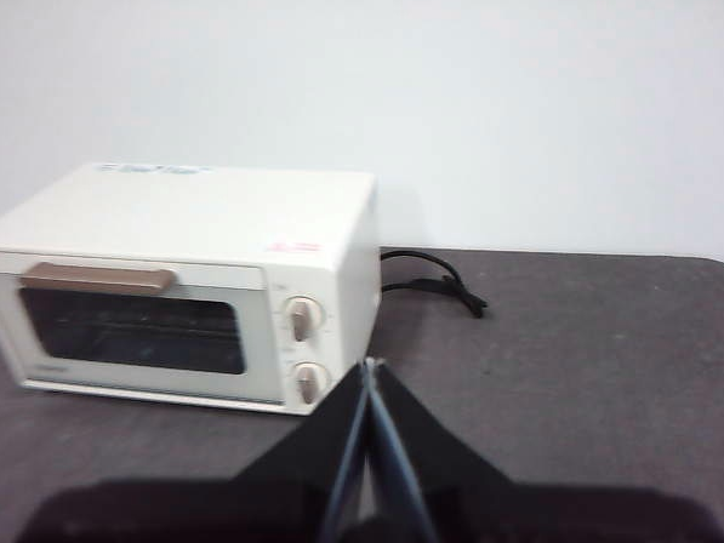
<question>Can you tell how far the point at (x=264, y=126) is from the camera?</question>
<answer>0.816 m</answer>
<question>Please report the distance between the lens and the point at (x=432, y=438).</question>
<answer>0.093 m</answer>
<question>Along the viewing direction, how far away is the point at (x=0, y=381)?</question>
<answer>0.652 m</answer>
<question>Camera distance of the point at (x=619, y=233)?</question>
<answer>0.829 m</answer>
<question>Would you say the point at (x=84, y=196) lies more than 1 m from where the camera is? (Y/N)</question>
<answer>N</answer>
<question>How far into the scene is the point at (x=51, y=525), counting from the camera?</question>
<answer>0.053 m</answer>
